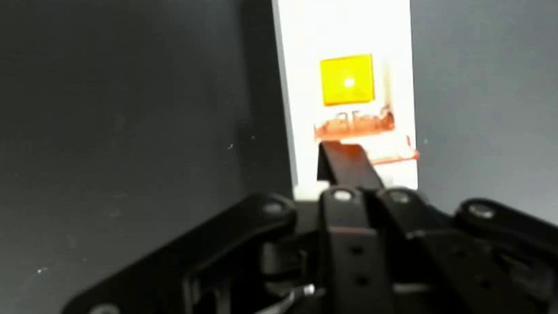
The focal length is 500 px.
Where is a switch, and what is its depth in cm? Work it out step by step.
Location: (347, 83)
Endpoints: (321, 82), (373, 77)
Span in pixels = √((373 − 321)² + (82 − 77)²) = 52 px
Physical span ≈ 2.0 cm
Depth = focal length × physical span ÷ span in pixels = 500 × 2.0 ÷ 52 = 19.2 cm
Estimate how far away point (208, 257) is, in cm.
10.1
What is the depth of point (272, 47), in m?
0.227
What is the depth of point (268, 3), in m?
0.223
